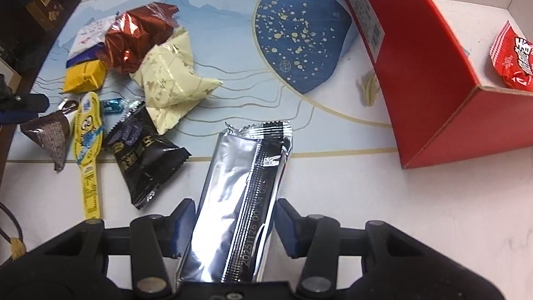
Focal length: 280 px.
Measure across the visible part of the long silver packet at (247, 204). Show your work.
Actual span ≈ 3.6 cm
Endpoints: (202, 193), (272, 210)
Span in the image = sqrt((272 - 202)^2 + (210 - 193)^2) = 72 px
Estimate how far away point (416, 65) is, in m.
0.14
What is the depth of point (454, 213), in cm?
15.9
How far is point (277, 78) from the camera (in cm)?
23.9
